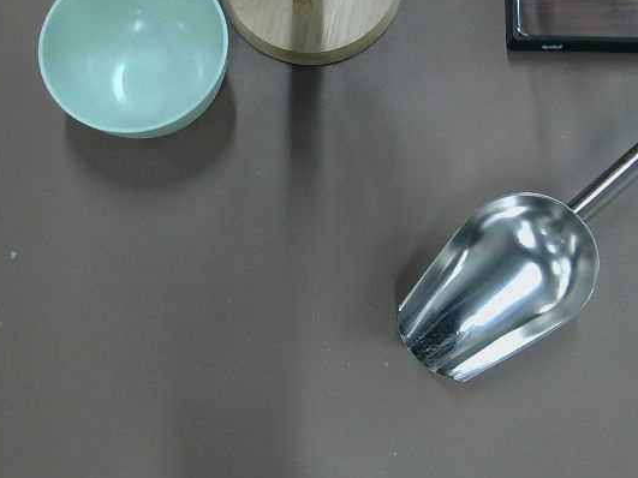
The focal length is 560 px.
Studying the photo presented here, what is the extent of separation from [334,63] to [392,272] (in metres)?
0.18

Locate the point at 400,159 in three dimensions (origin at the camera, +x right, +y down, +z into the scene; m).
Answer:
(0.065, -0.063, 0.439)

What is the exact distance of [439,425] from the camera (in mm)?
402

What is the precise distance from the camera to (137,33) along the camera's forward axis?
0.45 m

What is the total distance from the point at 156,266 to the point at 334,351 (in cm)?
15.0

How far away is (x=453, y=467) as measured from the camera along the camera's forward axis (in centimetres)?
39.7

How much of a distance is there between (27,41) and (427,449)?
454 millimetres

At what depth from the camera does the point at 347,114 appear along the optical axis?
1.467ft

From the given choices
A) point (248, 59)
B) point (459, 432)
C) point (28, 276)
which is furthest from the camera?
point (248, 59)

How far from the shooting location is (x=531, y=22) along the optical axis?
1.476 feet

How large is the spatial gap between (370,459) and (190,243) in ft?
0.69

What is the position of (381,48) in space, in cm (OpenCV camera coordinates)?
(5.1, -15.6, 45.7)

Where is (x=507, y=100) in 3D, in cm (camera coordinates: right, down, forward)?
(15.2, -11.2, 44.6)

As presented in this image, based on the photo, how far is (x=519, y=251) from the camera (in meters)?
0.40

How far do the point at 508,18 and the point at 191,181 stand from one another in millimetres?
290

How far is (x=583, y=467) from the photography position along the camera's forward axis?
15.51 inches

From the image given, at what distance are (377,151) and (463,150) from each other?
6.8cm

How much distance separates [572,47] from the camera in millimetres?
448

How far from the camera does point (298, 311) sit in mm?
419

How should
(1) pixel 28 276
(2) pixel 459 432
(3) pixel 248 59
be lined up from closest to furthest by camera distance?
(2) pixel 459 432 < (1) pixel 28 276 < (3) pixel 248 59

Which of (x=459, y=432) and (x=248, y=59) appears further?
(x=248, y=59)

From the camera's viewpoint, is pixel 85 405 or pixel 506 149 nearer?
pixel 85 405

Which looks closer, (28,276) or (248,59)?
(28,276)
